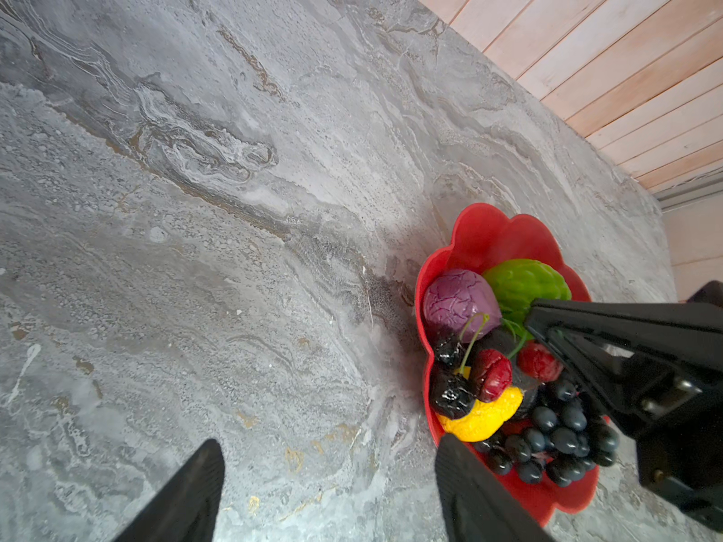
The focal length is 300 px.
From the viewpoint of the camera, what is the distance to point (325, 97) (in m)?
0.289

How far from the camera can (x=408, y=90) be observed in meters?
0.354

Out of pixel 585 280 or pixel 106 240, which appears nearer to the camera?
pixel 106 240

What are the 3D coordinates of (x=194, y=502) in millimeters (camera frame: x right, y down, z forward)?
(-41, 52, 69)

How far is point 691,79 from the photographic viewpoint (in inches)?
20.50

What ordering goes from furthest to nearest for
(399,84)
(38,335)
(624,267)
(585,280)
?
(624,267)
(585,280)
(399,84)
(38,335)

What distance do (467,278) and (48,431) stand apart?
0.920 ft

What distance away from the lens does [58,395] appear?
0.475 feet

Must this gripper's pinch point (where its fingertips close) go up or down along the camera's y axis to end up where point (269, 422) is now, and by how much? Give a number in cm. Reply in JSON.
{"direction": "down", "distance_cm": 4.3}

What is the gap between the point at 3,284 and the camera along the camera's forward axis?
14.2 cm

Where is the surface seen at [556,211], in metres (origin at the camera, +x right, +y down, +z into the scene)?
(0.274, -0.079, 0.470)

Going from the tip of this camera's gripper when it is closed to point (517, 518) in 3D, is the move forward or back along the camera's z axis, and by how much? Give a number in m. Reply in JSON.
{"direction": "back", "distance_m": 0.028}

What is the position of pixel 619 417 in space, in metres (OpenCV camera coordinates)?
(0.145, 0.078, 0.188)

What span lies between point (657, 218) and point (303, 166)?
756mm

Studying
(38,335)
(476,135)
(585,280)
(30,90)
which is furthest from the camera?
(585,280)

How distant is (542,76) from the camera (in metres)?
0.520

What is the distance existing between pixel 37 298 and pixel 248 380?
12.6cm

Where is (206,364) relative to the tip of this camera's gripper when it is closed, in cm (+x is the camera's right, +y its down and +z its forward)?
(-9.0, 0.4, 9.5)

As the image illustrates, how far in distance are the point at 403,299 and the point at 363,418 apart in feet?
0.335

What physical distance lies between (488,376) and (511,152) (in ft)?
1.087

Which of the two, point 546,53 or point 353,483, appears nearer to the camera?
point 353,483

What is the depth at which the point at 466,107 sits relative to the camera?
407 millimetres

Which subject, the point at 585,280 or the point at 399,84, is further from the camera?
the point at 585,280

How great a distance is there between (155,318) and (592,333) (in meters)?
0.256

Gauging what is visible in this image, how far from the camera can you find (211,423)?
7.13 inches

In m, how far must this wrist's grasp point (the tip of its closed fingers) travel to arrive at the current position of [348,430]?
0.149

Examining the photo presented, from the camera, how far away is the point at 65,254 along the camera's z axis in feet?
0.523
